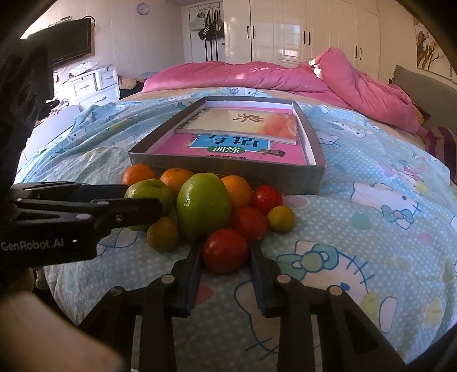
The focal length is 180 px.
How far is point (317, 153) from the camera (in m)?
0.174
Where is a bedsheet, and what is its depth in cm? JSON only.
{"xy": [359, 227], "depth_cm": 12.2}
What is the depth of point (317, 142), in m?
0.181
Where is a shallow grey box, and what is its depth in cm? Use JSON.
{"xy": [289, 178], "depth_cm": 15.6}
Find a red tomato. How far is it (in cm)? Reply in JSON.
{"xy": [226, 249], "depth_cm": 10.2}
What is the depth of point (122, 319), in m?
0.050
